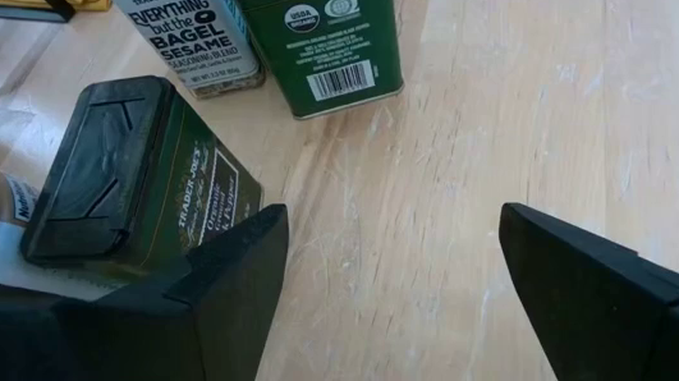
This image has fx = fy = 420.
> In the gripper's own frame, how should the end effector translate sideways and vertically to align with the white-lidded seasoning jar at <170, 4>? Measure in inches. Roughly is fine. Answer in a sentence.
To line the gripper up with the white-lidded seasoning jar at <170, 4> in its own frame, it should move 3 in left and 2 in up.
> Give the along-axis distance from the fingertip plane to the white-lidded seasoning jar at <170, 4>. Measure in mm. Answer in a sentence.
The forward offset of the white-lidded seasoning jar at <170, 4> from the gripper's fingertips along the tool axis is 87 mm.
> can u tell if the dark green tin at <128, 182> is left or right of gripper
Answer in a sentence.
Measured against the claw, the dark green tin at <128, 182> lies left.
